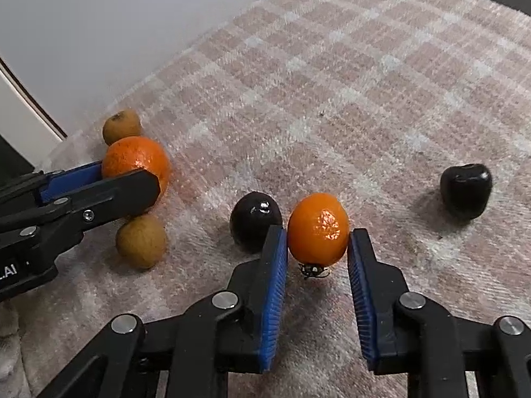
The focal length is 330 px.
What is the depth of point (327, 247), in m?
0.116
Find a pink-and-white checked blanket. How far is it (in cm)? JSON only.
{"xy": [397, 73], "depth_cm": 19.9}
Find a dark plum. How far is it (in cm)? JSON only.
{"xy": [253, 220], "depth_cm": 13.9}
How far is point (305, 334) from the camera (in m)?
0.121
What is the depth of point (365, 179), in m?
0.161
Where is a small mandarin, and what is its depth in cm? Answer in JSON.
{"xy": [317, 226], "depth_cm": 11.8}
